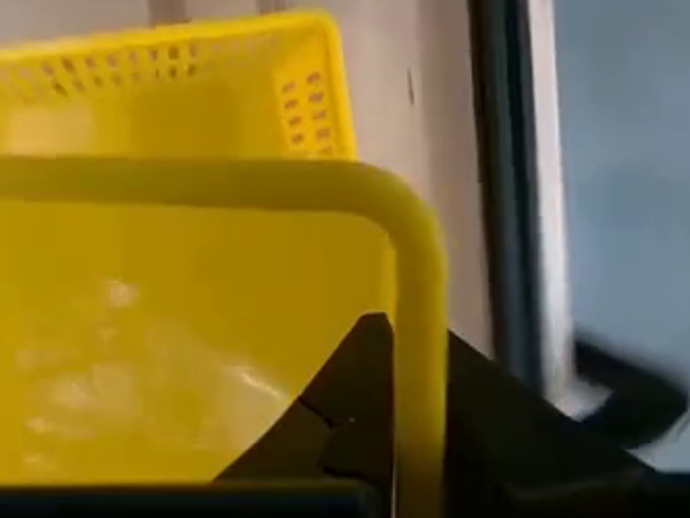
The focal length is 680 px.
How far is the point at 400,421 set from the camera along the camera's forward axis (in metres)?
0.071

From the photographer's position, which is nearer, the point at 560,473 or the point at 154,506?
the point at 154,506

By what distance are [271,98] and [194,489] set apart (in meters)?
0.253

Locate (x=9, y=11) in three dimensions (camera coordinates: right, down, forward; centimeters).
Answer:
(-12.9, -9.5, 25.0)

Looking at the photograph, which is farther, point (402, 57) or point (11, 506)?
point (402, 57)

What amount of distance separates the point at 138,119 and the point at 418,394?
0.733 feet

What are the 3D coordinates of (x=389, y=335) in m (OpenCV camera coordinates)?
(0.006, 0.011, 0.094)

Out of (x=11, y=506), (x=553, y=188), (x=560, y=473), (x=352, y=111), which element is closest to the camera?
(x=11, y=506)

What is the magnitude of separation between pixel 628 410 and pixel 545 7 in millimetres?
212

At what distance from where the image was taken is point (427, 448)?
0.231 ft

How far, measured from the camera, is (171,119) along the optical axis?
0.874ft

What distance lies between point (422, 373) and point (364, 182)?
0.068ft

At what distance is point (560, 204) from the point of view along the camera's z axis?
339 millimetres

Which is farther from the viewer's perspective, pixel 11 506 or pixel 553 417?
pixel 553 417

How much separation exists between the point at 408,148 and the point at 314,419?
0.248 meters

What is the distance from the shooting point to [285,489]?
0.118 ft

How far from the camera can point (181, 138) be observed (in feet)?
0.881

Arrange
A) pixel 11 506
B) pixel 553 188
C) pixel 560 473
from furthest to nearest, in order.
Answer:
pixel 553 188
pixel 560 473
pixel 11 506

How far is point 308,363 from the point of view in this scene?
0.185 meters

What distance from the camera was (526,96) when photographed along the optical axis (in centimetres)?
31.9

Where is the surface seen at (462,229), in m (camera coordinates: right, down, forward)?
(0.056, -0.014, 0.320)

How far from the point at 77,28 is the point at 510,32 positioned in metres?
0.193

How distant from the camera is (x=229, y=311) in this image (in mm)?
186
